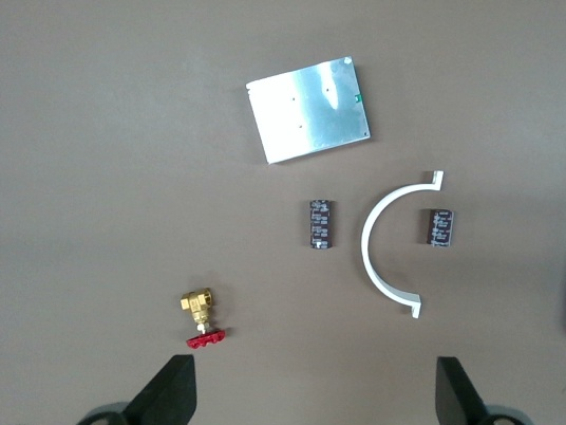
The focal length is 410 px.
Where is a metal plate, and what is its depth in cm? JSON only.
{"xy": [308, 109], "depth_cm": 49.2}
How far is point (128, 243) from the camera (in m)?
0.556
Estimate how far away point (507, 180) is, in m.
0.549
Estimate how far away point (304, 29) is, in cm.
51.3
